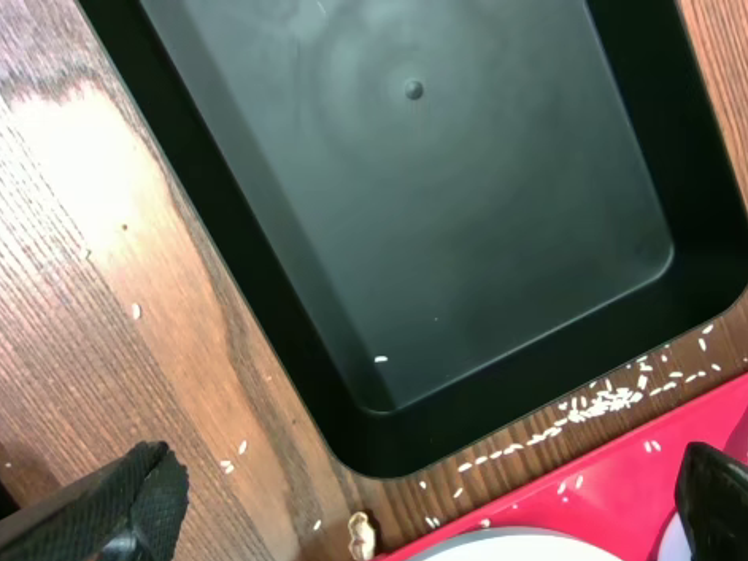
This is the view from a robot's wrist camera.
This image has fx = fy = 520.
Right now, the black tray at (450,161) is 15.4 centimeters from the gripper tips.
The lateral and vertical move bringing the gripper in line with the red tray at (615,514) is 9.5 centimeters right and 14.7 centimeters down.
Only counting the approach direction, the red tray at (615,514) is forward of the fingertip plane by 11.4 centimeters.
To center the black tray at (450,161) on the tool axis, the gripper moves 0.9 centimeters right and 2.3 centimeters up.
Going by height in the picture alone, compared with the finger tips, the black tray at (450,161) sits higher.
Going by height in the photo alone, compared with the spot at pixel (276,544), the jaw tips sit higher.
